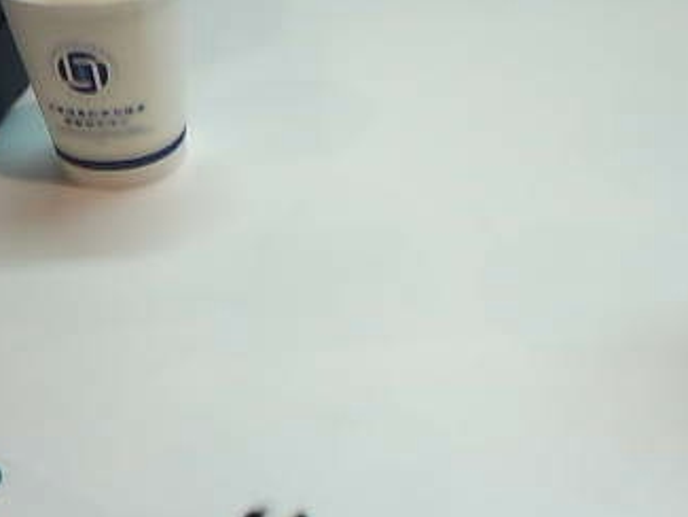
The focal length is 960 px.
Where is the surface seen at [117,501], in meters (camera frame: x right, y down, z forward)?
(-0.063, 0.067, 0.277)

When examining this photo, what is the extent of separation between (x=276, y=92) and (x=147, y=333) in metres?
0.169

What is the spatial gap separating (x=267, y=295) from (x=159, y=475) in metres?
0.081

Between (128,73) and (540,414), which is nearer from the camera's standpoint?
(540,414)

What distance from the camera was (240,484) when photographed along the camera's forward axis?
0.280 meters

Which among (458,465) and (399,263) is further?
(399,263)

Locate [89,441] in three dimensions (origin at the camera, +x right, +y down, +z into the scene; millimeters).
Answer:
(-75, 54, 294)

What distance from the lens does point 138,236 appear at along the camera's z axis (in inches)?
14.64

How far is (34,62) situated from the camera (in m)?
0.361

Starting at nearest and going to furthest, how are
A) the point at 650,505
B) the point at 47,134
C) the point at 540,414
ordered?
the point at 650,505, the point at 540,414, the point at 47,134

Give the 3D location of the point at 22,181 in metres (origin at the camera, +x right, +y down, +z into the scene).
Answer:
(-0.134, -0.033, 0.404)

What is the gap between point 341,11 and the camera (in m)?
0.530

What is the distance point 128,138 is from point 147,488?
15.3cm

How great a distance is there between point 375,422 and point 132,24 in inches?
6.62

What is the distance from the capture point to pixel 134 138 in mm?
381

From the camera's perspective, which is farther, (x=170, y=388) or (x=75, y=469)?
(x=170, y=388)

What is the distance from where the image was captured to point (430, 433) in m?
0.291

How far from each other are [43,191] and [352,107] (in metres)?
0.142

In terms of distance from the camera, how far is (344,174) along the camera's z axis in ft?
1.314

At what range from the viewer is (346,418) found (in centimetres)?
29.7

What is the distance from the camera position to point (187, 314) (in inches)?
13.22

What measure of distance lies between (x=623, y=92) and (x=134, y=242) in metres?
0.238

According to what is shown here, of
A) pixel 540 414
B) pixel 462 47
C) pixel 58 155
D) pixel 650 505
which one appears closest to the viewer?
pixel 650 505
